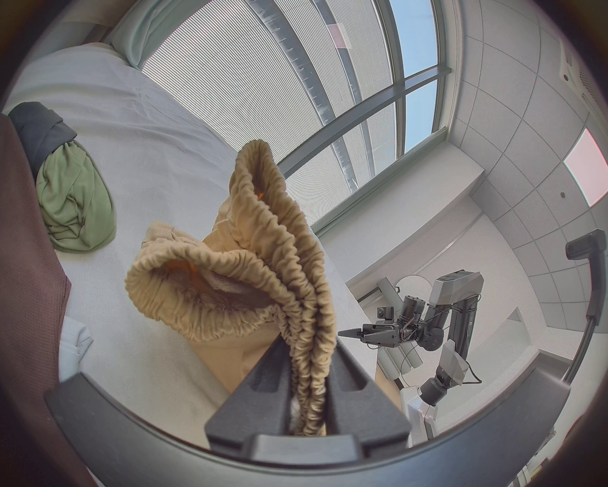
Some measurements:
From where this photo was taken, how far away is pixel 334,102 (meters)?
1.12m

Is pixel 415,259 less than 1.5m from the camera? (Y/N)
N

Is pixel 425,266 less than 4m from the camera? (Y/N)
Y

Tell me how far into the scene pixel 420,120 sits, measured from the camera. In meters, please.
1.63m

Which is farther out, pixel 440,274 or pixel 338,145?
Pixel 440,274

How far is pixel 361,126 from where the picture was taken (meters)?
1.38m

